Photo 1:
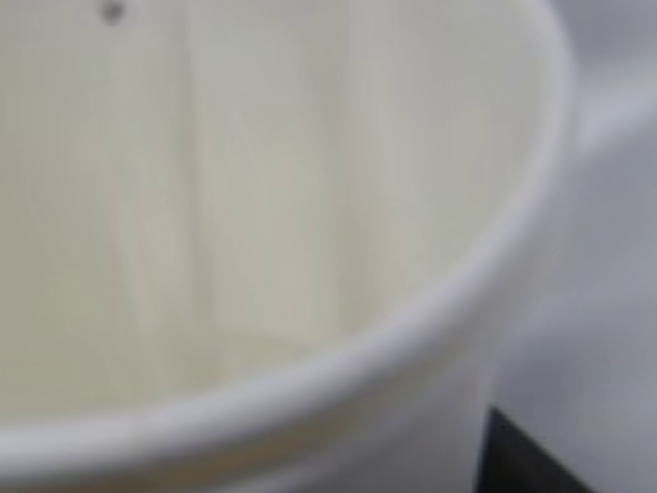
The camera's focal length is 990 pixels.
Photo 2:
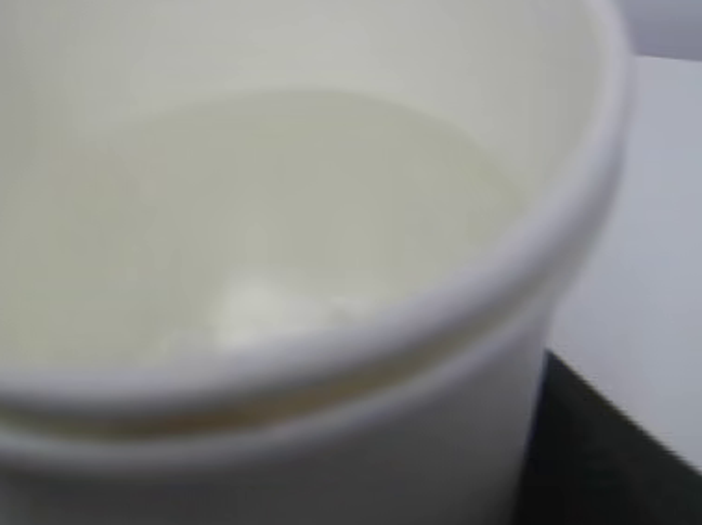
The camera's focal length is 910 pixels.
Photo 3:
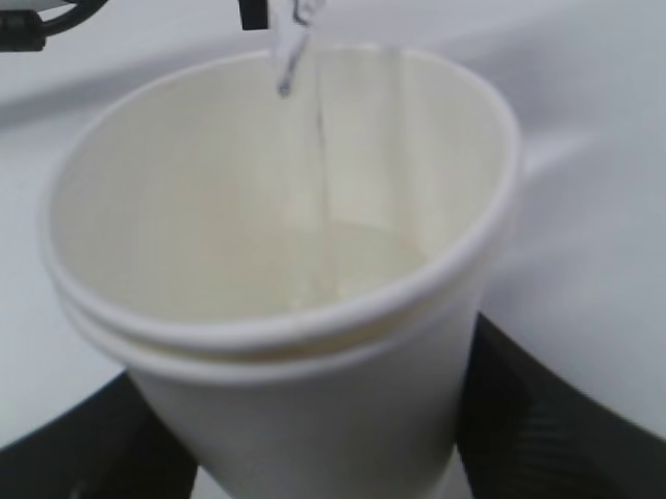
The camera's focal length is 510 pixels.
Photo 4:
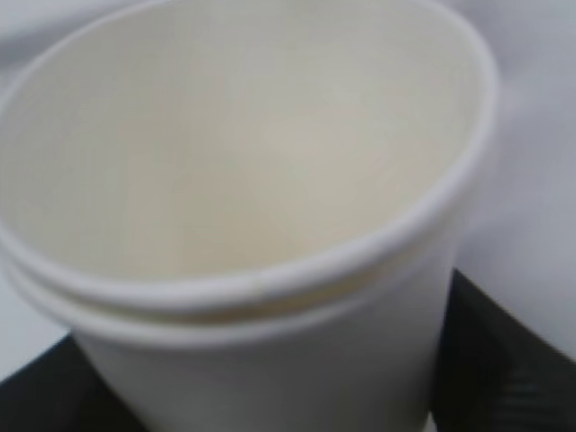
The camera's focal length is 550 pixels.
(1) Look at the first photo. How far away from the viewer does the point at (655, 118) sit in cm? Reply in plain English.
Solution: That's 25.1 centimetres.
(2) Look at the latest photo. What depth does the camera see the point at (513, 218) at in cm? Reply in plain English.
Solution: Maybe 19.5 centimetres.
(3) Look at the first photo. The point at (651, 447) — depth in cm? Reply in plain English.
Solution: Somewhere near 17.6 centimetres.
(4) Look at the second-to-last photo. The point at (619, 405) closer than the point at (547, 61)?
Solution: yes
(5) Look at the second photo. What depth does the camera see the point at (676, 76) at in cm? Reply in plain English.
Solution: Roughly 29.7 centimetres.
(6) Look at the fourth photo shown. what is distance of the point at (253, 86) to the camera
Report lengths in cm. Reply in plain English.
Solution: 11.4 centimetres, roughly.
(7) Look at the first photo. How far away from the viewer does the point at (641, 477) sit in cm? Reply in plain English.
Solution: Roughly 17.2 centimetres from the viewpoint.
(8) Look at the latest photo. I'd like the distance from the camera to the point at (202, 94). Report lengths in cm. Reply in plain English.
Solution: Looks like 11.4 centimetres.
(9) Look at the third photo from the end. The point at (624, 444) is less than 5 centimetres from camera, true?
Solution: no
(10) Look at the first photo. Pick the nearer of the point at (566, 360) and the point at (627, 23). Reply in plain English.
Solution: The point at (566, 360) is closer.
